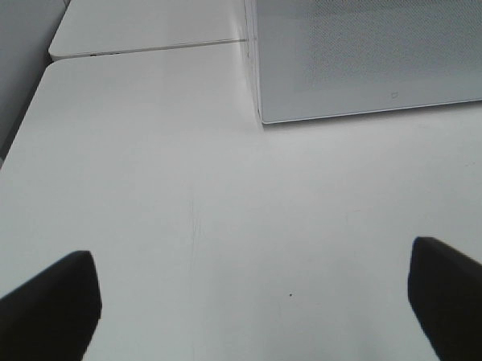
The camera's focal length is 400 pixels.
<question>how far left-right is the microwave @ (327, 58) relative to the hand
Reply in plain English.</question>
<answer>8.8 cm right, approximately.</answer>
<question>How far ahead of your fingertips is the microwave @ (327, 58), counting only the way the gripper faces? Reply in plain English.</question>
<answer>37.5 cm in the pointing direction.</answer>
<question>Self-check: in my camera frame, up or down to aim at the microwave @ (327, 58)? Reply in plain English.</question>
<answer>Head up to aim at the microwave @ (327, 58).</answer>
